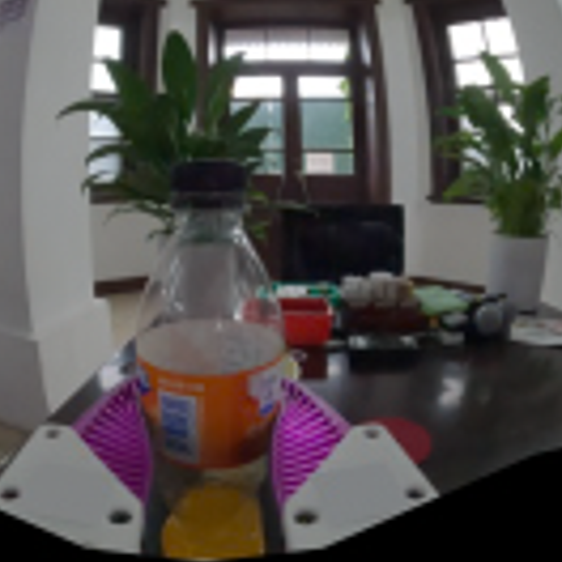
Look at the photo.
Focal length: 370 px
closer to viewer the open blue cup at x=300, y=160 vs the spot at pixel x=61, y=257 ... Not found.
the white pillar at x=36, y=134 camera range (feet) ... 3.3
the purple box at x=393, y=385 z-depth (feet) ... Not in frame.
